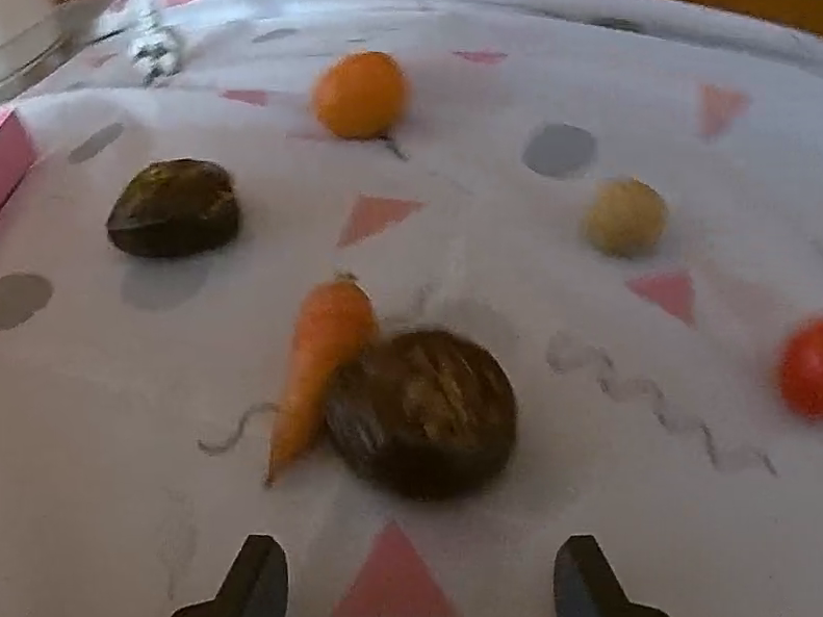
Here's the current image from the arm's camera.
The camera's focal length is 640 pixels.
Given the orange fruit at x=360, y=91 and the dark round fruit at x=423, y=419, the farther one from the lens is the orange fruit.
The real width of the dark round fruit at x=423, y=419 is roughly 4.2 centimeters.
